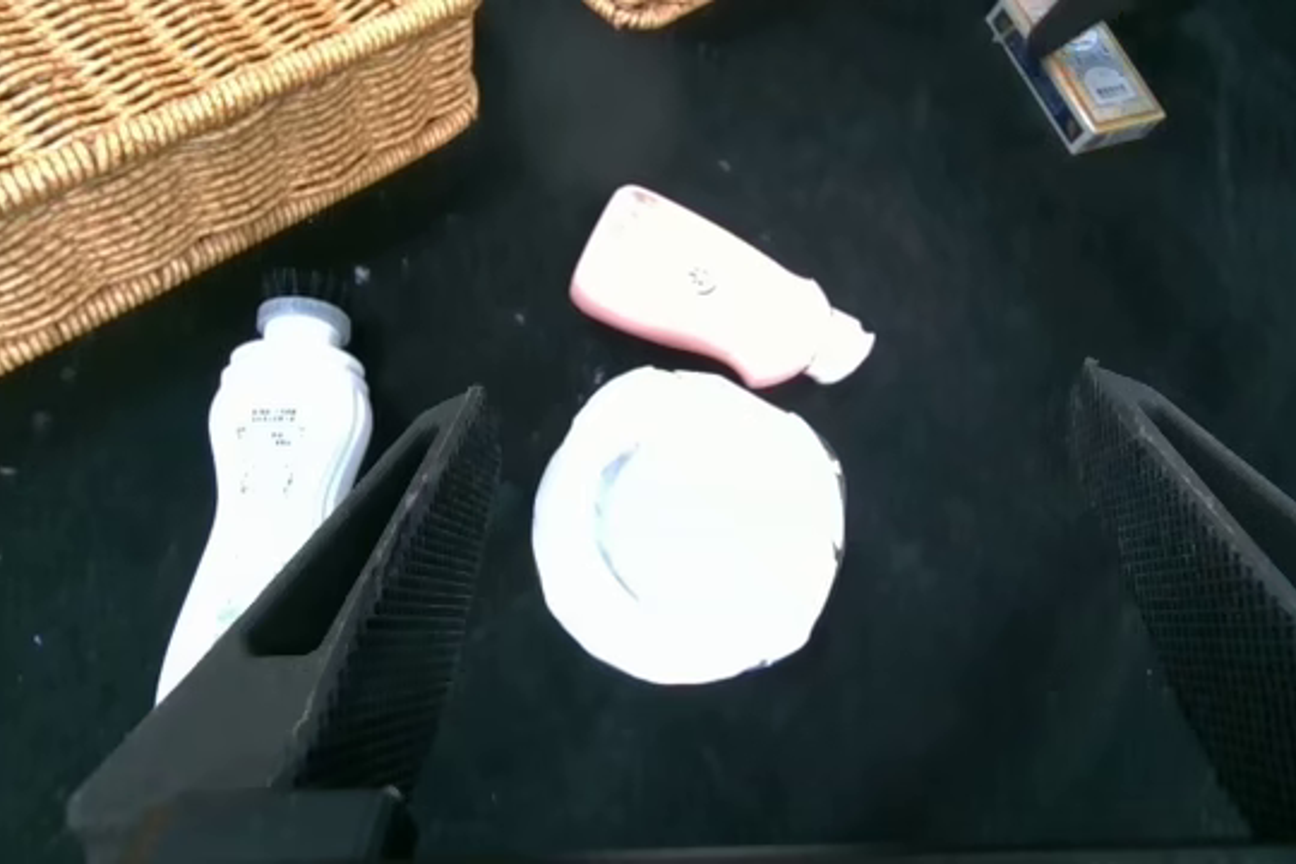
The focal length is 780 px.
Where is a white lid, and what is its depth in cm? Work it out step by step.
Position in the image: (843, 349)
Opposite edges: (829, 381), (855, 319)
Apparent size = sqrt((855 - 829)^2 + (381 - 319)^2) = 67 px
Physical size ≈ 2.7 cm
Depth = focal length * physical size / apparent size = 780 * 2.7 / 67 = 31.4 cm
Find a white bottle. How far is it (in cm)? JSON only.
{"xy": [289, 406], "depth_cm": 21.7}
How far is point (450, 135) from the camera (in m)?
0.303
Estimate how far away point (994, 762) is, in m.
0.281
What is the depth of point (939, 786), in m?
0.271
